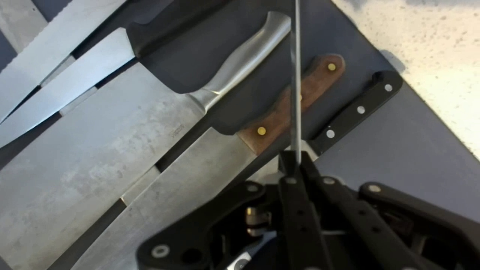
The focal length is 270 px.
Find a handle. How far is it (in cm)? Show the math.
Pixel: (249, 54)
Endpoints: (233, 51), (252, 70)
Size in pixels = sqrt((252 - 233)^2 + (70 - 51)^2) = 27 px
True size: about 2.4 cm
Distance from the camera = focal length * true size / size in pixels = 270 * 2.4 / 27 = 24.0 cm
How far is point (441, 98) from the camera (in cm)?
25.1
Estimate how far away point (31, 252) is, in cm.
19.4
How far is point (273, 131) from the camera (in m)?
0.226
